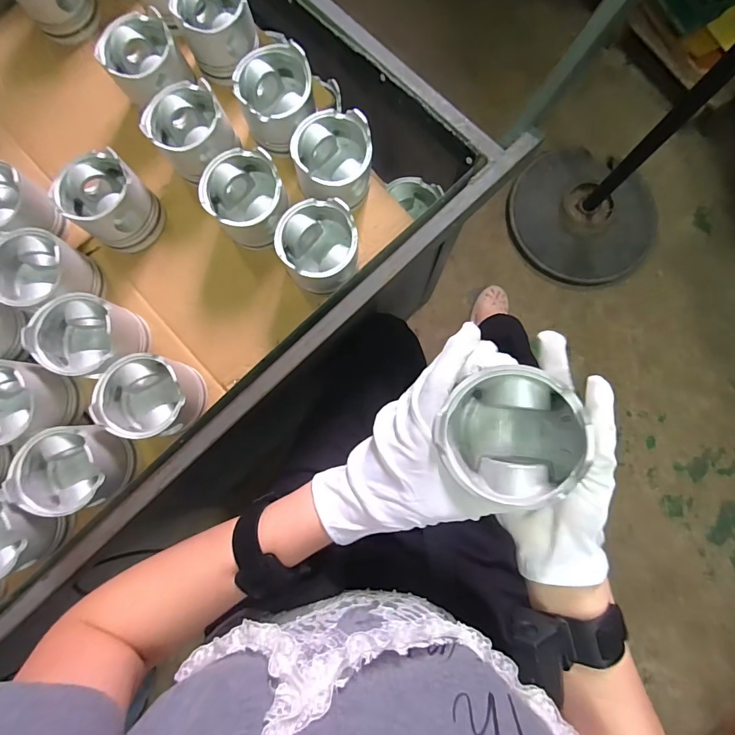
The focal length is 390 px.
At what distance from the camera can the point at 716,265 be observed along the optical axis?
113.3 centimetres

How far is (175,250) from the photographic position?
0.531 meters

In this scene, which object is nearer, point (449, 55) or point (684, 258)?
point (684, 258)

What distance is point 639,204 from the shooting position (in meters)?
1.074

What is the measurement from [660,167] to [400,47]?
3.341 feet

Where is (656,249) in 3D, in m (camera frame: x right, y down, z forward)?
(0.815, -0.334, 1.113)

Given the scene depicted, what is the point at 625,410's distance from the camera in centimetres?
107.3

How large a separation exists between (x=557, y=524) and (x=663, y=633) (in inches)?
41.50

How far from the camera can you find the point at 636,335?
3.557ft

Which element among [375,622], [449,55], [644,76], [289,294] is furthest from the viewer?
[449,55]

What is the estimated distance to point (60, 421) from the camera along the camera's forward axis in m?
0.465

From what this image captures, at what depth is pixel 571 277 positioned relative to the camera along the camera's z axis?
110.3 centimetres

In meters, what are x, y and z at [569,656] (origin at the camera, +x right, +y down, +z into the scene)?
(0.149, 0.214, 0.292)

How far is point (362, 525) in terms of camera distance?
280mm

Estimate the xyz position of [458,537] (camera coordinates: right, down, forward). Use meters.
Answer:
(0.115, 0.214, 0.496)

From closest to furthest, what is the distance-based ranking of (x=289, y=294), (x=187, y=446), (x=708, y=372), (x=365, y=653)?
(x=365, y=653) < (x=187, y=446) < (x=289, y=294) < (x=708, y=372)

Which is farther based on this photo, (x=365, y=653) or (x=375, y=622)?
(x=375, y=622)

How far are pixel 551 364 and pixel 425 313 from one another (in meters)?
0.824

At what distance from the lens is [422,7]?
1.376 meters

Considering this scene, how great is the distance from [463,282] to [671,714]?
3.866ft

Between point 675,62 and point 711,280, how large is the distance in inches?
23.42

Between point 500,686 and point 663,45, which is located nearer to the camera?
point 500,686

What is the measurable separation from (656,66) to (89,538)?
65.68 inches
